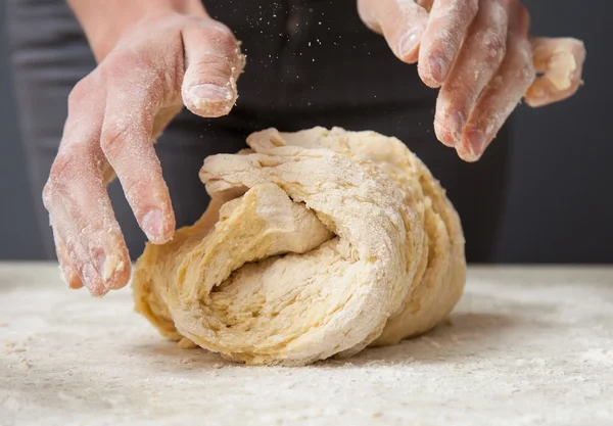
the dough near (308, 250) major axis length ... 200 millimetres.
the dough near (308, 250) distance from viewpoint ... 732 millimetres.
